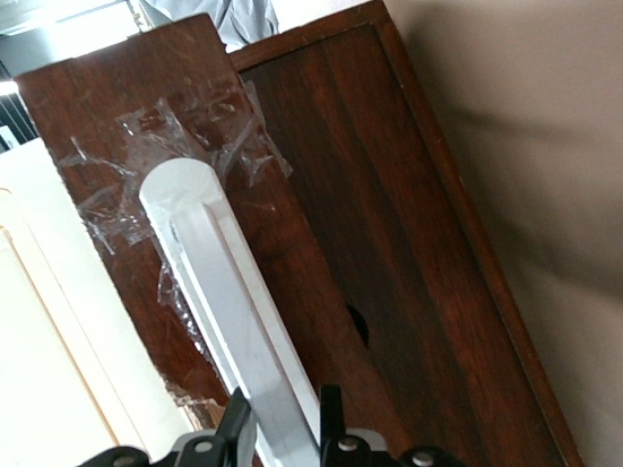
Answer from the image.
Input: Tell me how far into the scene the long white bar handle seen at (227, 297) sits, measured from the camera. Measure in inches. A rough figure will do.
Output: 6 inches
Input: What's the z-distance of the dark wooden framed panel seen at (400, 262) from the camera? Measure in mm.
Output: 278 millimeters
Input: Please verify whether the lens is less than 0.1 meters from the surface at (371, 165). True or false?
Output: false
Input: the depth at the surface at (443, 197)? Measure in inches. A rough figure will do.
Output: 11 inches
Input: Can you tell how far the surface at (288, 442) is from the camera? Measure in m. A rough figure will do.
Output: 0.14 meters
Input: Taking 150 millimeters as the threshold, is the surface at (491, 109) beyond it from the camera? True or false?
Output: true
